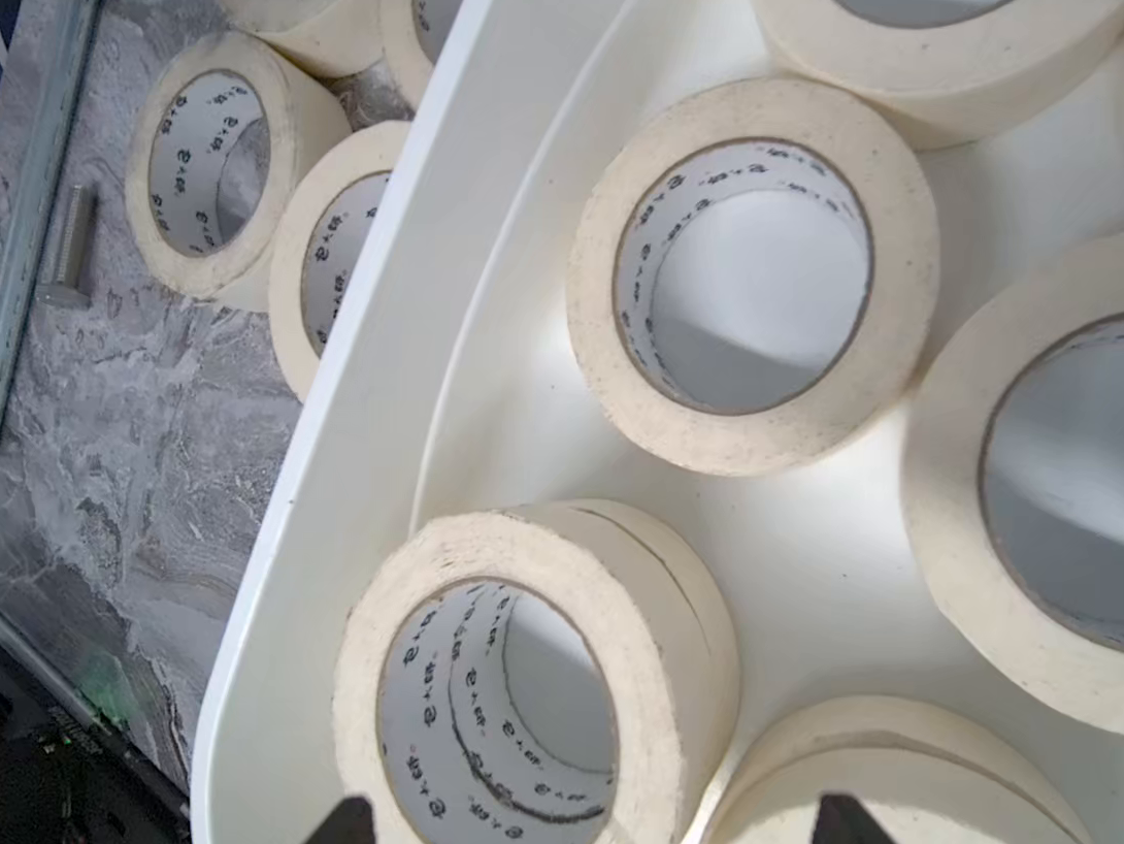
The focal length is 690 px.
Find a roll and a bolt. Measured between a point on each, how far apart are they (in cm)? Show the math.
Roll: at (760, 137), depth ~ 21.7 cm
Bolt: at (59, 292), depth ~ 39.3 cm
Difference in the image plane ~ 35.8 cm
Depth difference = 39.3 - 21.7 = 17.6 cm
Total distance = sqrt(difference in the image plane**2 + depth difference**2) = sqrt(35.8**2 + 17.6**2) = 39.9 cm
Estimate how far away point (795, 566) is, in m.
0.24
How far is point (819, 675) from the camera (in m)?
0.23
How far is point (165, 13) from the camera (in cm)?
37.8
